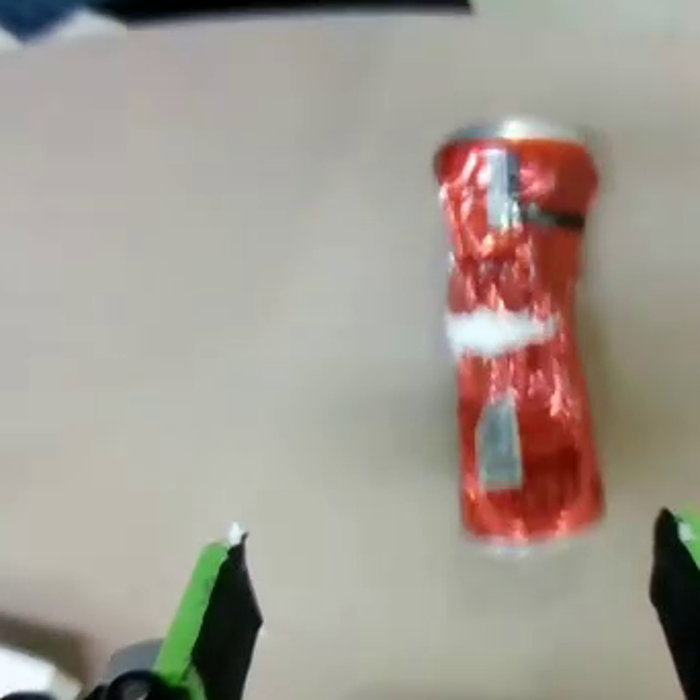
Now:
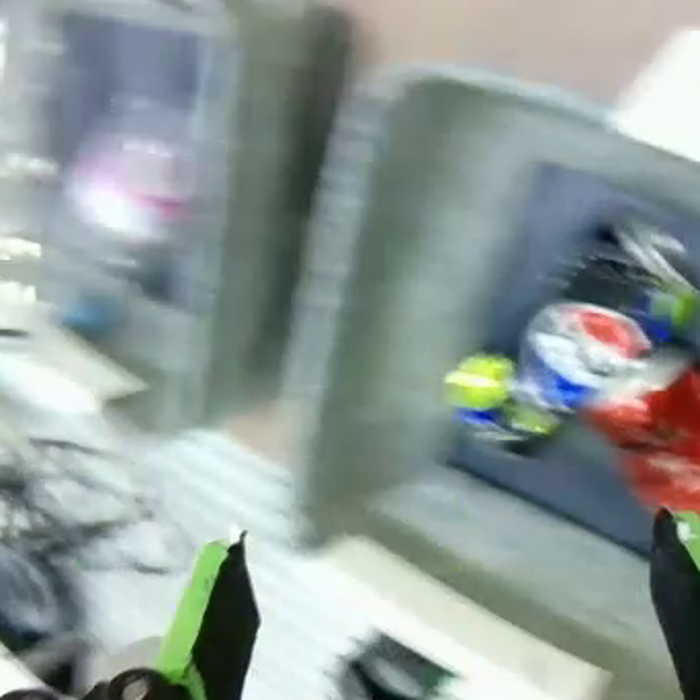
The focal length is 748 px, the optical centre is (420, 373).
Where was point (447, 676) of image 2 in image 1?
out of view
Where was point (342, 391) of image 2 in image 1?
out of view
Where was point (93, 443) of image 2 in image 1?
out of view
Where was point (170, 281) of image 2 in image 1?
out of view
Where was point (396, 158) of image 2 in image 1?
out of view
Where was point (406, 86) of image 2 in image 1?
out of view
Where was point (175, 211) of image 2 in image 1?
out of view
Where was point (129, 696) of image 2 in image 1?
on the gripper
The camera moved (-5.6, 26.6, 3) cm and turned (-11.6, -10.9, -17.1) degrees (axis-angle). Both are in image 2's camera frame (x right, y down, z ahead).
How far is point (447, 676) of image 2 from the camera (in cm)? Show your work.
In image 1: out of view, so can't triangulate
Depth ≈ 53.8 cm
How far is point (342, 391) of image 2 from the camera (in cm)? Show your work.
In image 1: out of view, so can't triangulate
Depth ≈ 32.7 cm
